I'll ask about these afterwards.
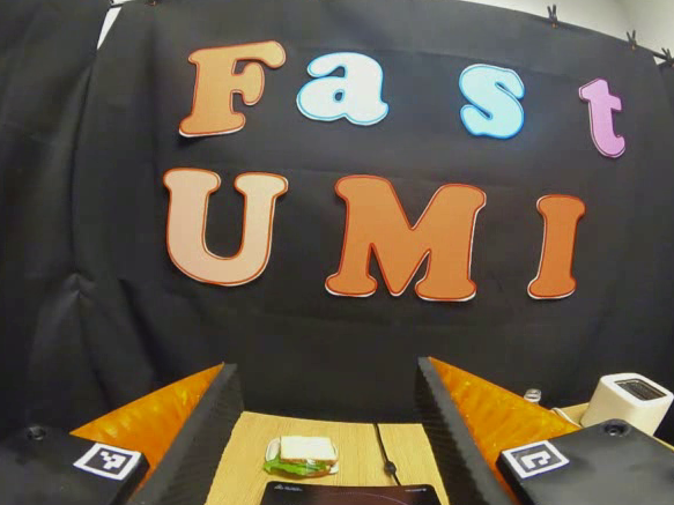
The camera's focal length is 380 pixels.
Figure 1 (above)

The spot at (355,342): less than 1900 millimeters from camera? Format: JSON {"value": true}
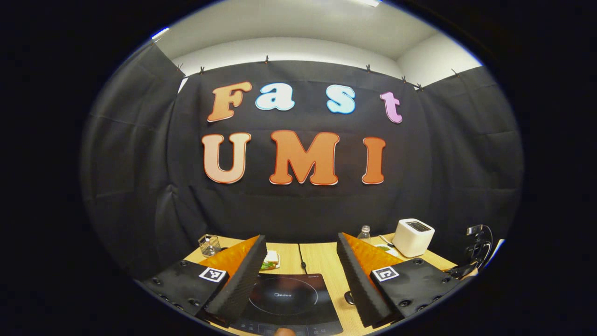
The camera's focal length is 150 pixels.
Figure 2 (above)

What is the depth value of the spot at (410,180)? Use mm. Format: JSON {"value_mm": 777}
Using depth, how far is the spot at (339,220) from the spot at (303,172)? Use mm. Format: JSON {"value_mm": 368}
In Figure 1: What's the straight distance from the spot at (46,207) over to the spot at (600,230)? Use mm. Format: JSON {"value_mm": 1424}
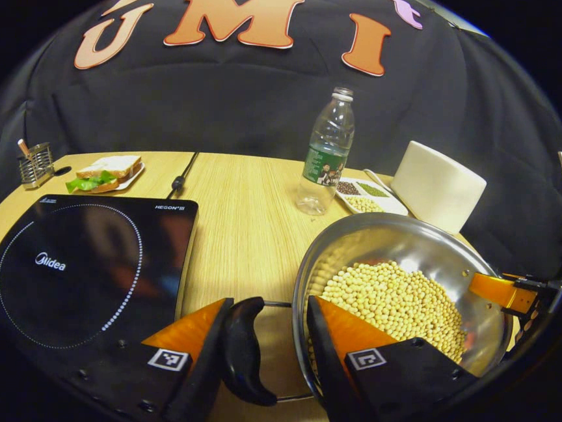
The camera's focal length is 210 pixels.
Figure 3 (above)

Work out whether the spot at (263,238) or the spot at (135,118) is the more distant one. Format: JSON {"value": "spot at (135,118)"}
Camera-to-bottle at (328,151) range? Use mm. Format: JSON {"value_mm": 232}
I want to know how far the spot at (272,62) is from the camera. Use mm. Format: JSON {"value_mm": 393}
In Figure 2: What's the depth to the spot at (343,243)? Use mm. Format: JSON {"value_mm": 114}
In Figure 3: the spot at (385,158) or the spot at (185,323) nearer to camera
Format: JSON {"value": "spot at (185,323)"}
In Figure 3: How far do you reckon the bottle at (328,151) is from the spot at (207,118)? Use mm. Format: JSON {"value_mm": 386}
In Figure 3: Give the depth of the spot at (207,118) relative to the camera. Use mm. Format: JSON {"value_mm": 464}
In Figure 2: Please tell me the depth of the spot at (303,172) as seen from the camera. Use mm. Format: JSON {"value_mm": 735}
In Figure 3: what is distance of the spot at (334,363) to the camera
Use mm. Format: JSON {"value_mm": 63}
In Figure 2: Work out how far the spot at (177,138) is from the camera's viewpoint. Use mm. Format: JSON {"value_mm": 696}
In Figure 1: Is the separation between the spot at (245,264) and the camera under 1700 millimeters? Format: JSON {"value": true}
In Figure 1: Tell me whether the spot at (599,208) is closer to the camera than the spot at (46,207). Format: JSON {"value": false}
